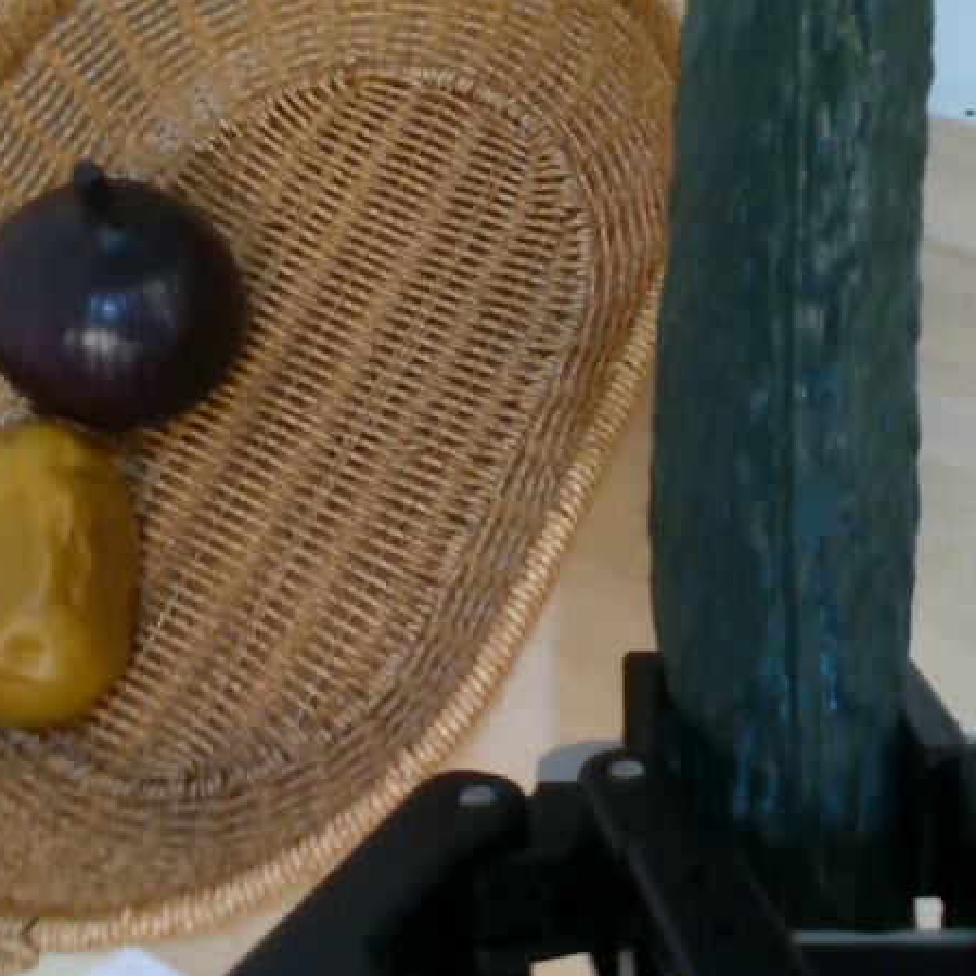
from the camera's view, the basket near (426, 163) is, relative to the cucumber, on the left.
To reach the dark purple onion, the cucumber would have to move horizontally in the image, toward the left.
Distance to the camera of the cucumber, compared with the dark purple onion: closer.
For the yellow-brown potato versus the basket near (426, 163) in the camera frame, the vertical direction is down.
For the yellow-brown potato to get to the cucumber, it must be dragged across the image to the right.
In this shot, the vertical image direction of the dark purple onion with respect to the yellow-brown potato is up.
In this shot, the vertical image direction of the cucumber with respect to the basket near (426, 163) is down.
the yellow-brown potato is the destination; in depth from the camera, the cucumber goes farther
